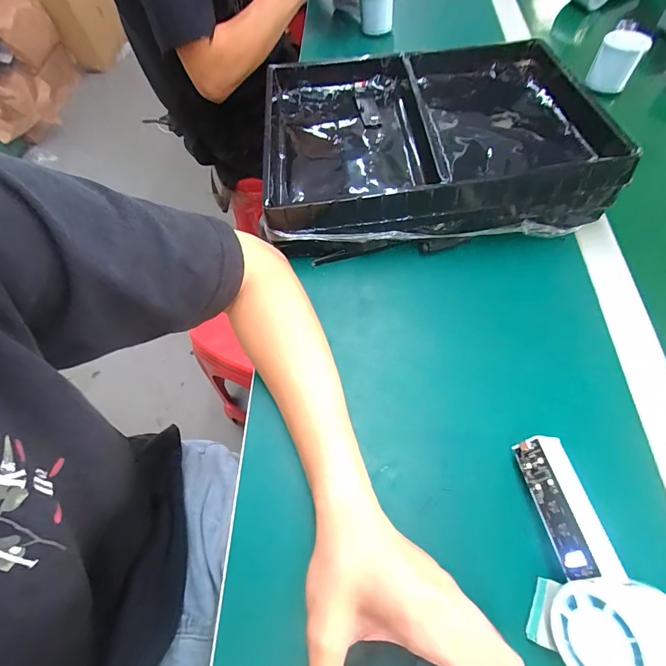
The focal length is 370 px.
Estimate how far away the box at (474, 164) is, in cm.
46.2
